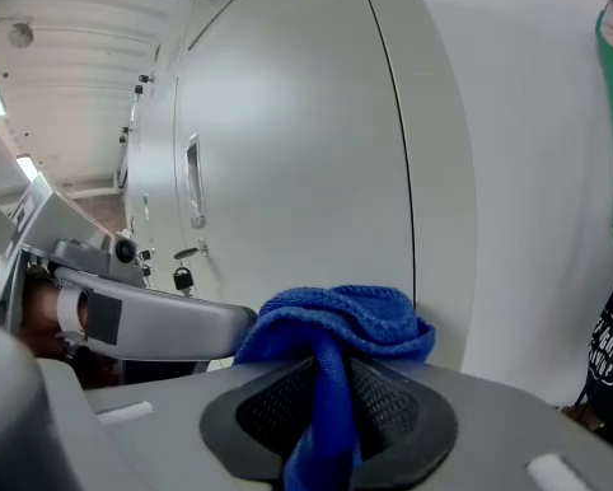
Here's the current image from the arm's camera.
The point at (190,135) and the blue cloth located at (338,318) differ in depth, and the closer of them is the blue cloth located at (338,318).
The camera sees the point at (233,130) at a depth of 15.2 cm.
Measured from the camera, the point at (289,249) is 13.7 cm away.
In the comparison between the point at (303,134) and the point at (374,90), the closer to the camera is the point at (374,90).
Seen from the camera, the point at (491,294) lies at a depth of 6.6 cm.
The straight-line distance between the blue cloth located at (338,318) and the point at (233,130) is 17.1 cm.
